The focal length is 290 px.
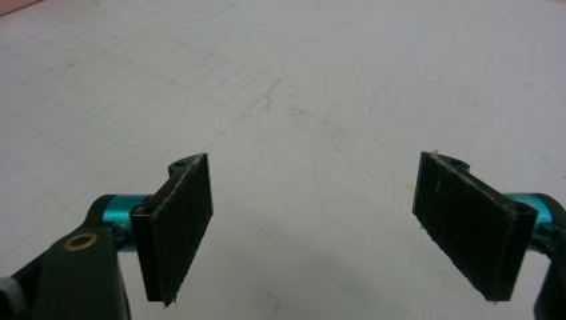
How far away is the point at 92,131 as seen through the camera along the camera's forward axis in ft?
0.694

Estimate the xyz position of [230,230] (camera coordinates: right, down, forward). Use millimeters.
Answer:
(-28, 38, 156)

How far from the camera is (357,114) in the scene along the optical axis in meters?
0.208

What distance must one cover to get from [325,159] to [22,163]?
20.4 cm

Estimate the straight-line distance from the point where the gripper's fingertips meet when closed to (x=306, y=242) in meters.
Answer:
0.052

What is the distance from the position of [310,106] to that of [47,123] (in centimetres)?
20.1

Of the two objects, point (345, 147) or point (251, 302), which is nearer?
point (251, 302)

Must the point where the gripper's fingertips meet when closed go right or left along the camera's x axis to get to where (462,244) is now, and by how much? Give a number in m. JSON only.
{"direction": "right", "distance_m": 0.040}

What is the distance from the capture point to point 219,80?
9.52 inches

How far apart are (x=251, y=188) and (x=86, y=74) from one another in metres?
0.205

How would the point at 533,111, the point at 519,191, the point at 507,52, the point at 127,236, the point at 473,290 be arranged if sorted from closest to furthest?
the point at 127,236
the point at 473,290
the point at 519,191
the point at 533,111
the point at 507,52

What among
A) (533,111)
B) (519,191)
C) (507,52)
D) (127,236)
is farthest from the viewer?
(507,52)

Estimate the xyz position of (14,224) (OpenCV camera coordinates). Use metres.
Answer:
(-0.154, 0.037, 0.165)

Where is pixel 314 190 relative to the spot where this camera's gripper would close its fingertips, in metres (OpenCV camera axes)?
(0.010, 0.011, 0.057)

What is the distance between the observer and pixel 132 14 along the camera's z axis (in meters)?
0.334

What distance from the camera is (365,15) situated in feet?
0.988

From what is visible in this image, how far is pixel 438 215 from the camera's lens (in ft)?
0.292

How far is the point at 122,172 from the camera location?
0.185 meters

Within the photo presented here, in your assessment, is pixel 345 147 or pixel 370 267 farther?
pixel 345 147

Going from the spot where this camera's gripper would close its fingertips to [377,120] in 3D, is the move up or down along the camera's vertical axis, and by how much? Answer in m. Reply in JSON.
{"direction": "up", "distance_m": 0.034}

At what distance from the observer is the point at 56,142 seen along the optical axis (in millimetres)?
206

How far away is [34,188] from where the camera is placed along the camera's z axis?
0.594 feet

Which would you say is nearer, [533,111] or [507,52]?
[533,111]

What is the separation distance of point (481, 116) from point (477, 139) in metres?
0.024

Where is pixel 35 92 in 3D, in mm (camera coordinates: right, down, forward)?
(-211, -57, 246)

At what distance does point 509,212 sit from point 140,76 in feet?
0.887

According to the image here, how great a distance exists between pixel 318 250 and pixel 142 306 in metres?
0.087
